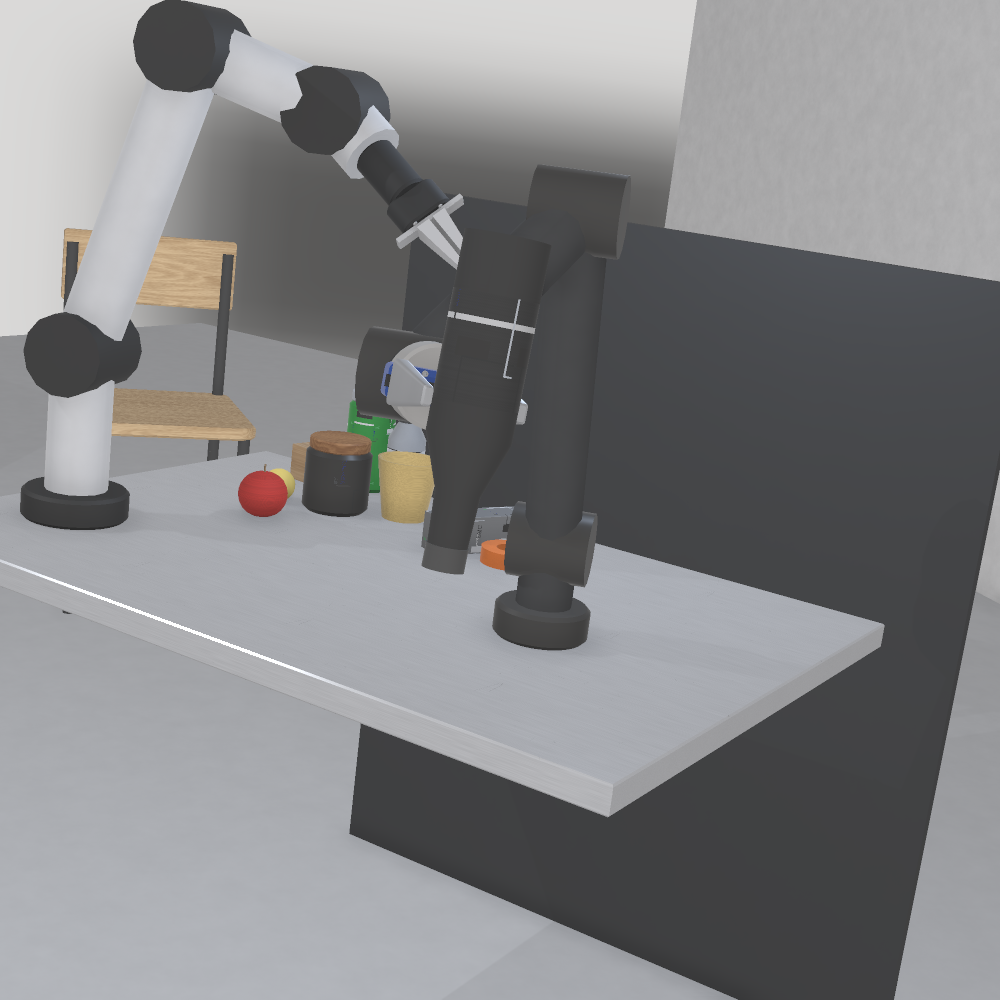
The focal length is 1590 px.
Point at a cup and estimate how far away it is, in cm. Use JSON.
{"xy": [405, 486], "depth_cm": 201.5}
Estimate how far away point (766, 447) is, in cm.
225.4
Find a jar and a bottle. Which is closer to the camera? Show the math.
Jar: pixel (337, 474), depth ≈ 200.7 cm
Bottle: pixel (479, 381), depth ≈ 105.3 cm
Comparison: 105.3 < 200.7
Closer: bottle
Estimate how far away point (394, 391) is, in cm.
117.2
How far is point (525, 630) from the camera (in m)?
1.61
